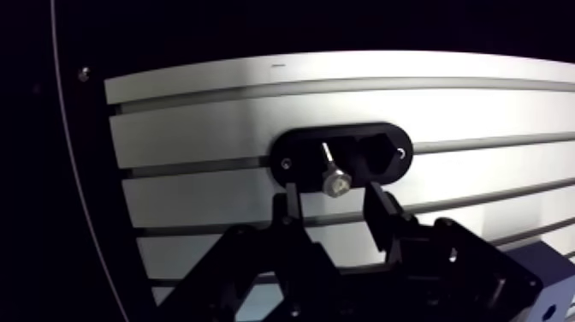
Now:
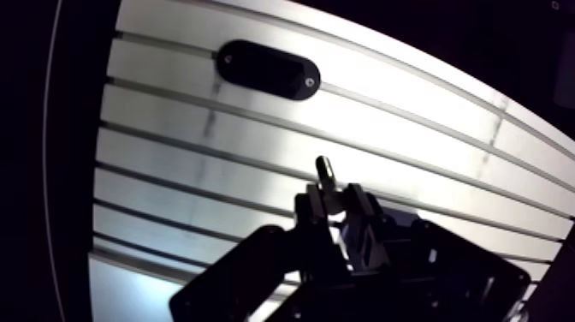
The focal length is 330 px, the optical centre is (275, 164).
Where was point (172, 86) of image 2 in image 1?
[224, 218]
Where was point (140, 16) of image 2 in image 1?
[145, 142]
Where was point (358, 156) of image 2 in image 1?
[473, 212]
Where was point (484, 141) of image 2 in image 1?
out of view
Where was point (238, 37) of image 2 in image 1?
[286, 126]
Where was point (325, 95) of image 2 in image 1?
[420, 159]
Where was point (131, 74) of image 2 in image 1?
[165, 217]
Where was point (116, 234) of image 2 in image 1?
out of view
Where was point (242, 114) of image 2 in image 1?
[326, 220]
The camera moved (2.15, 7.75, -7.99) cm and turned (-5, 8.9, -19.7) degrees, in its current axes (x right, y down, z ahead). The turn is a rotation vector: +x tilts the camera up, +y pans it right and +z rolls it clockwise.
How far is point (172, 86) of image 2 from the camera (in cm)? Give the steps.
In image 1: (224, 218)
Lens distortion: too large to triangulate
Depth ≈ 31.7 cm
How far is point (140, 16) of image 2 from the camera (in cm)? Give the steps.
In image 1: (145, 142)
Lens distortion: too large to triangulate
Depth ≈ 28.9 cm
